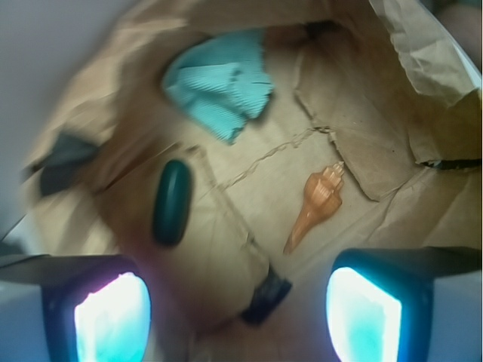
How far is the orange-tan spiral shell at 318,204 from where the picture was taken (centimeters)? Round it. 19 centimeters
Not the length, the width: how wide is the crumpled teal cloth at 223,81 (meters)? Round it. 0.09 meters
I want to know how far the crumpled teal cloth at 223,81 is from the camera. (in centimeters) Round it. 19 centimeters
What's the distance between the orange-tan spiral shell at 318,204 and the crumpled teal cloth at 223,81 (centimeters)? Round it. 12 centimeters
